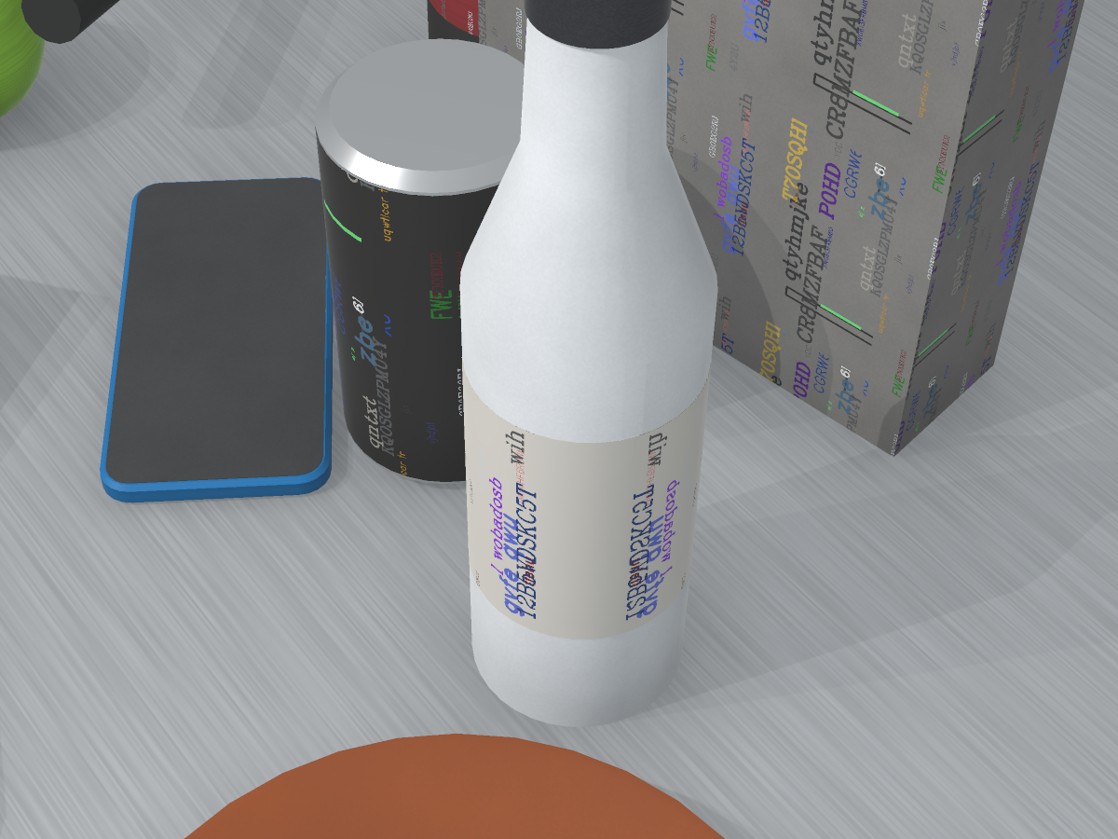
closer: point 389,799 or the phone near 222,344:
point 389,799
the can near 410,236 to the phone near 222,344 straight line (mm):
128
distance from camera to point 261,386 (mm):
604
